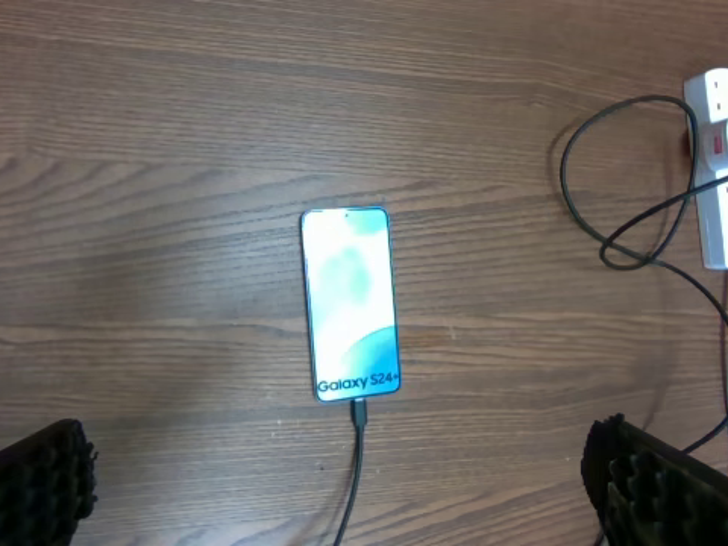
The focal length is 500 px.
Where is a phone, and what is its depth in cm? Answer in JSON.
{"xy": [354, 348], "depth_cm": 41.1}
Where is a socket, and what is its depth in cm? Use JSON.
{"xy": [715, 90], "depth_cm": 50.1}
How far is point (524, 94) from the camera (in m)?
0.469
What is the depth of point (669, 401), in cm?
50.9
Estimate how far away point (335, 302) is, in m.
0.407
